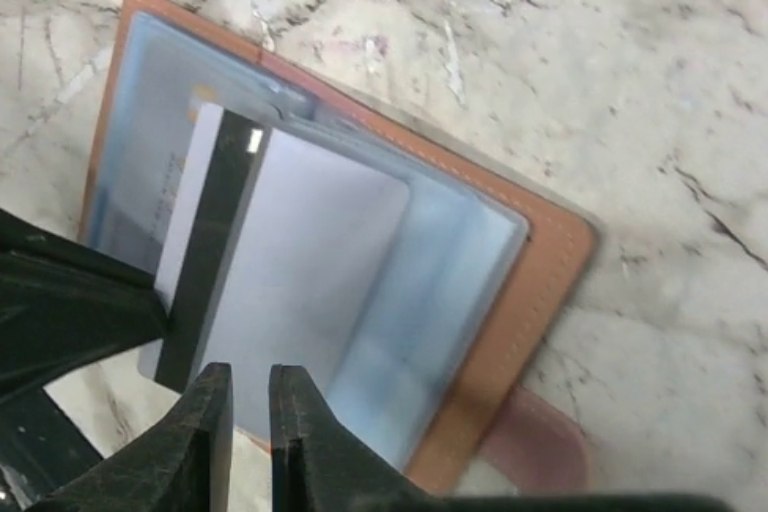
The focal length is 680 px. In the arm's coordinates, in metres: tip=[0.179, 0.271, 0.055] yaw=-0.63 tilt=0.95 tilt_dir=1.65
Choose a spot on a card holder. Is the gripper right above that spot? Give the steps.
Card holder: pixel (561, 238)
Where the gripper would land: (345, 342)
Error right in the picture: about 0.048 m
Error up in the picture: about 0.030 m
Picture right, in the arm's axes = (cos(yaw), sin(yaw)) = (cos(-0.63), sin(-0.63)) = (0.808, -0.589)
Picture up, in the arm's axes = (-sin(yaw), cos(yaw)) = (0.589, 0.808)
Move = error right * picture right + error up * picture up = 0.048 * (0.808, -0.589) + 0.030 * (0.589, 0.808) = (0.056, -0.004) m
Goal = tip + move = (0.179, 0.271) + (0.056, -0.004) = (0.235, 0.267) m
Distance to move = sqrt(0.056^2 + (-0.004)^2) = 0.056 m
Lined up (within 0.02 m)? 0.056 >= 0.02, so no
